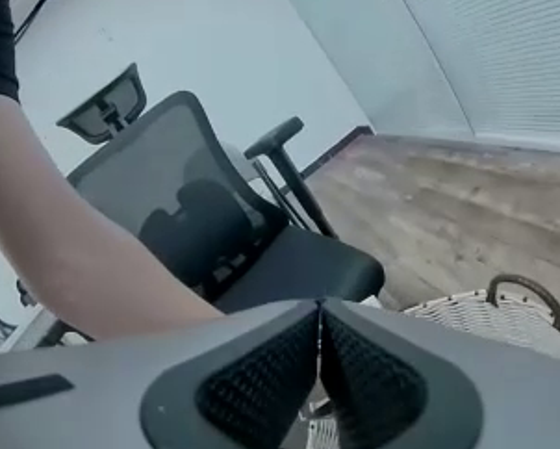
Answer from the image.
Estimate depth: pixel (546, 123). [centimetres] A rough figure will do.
76 cm
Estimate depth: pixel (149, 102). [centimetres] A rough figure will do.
215 cm
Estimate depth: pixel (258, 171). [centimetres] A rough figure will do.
122 cm
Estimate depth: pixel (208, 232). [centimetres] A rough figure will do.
87 cm
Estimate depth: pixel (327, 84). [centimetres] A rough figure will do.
220 cm
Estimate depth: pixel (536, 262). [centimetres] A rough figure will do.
64 cm
